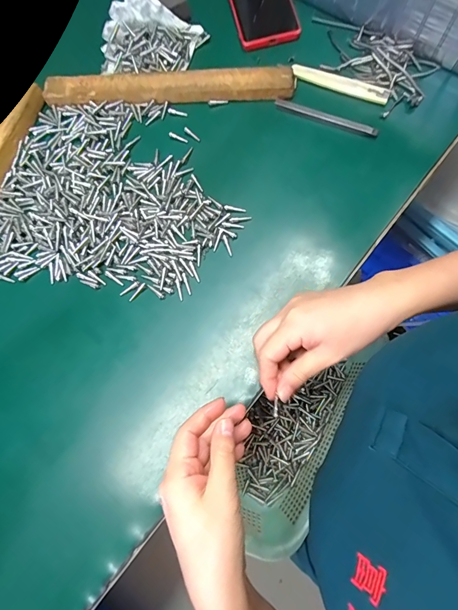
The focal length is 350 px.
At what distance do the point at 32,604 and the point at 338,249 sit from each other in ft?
1.449

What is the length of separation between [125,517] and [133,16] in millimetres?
566

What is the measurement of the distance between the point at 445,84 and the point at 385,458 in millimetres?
454

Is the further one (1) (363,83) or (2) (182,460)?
(1) (363,83)

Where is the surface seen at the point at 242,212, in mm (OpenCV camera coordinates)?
(15, -104, 391)

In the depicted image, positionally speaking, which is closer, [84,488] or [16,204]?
[84,488]

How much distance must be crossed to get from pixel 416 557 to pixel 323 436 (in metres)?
0.268

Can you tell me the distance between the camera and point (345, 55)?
1.421ft

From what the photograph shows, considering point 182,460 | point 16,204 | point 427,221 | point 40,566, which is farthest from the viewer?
point 427,221

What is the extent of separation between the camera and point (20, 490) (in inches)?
13.08

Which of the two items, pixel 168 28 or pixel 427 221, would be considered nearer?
pixel 168 28

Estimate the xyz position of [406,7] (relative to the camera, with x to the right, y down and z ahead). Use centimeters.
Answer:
(19.9, -33.3, 39.2)

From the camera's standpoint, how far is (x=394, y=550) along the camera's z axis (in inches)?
7.05

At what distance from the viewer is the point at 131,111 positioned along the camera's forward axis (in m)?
0.426

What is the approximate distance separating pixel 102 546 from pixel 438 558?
0.280 metres

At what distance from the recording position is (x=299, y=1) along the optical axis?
0.455 m

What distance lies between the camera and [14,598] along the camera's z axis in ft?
1.021

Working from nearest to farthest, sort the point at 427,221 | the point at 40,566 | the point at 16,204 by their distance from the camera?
the point at 40,566 → the point at 16,204 → the point at 427,221

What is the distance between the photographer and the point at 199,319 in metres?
0.363

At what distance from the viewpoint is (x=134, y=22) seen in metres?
0.439

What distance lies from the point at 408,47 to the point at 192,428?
1.619 feet

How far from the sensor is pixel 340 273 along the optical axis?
1.199 feet

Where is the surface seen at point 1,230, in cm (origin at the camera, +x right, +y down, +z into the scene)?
(-25.7, -8.4, 39.7)
